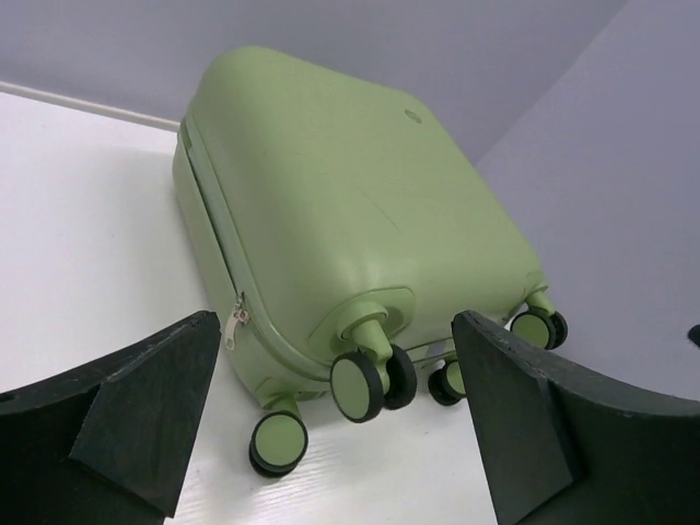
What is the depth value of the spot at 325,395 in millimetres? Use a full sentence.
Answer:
Relative to the camera, the spot at 325,395 sits at a depth of 497 mm.
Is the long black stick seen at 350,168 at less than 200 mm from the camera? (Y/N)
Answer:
I can't tell, because I don't see any long black stick.
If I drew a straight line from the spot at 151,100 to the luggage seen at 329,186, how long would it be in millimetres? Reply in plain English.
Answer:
Straight-line distance, the spot at 151,100 to the luggage seen at 329,186: 451 mm.
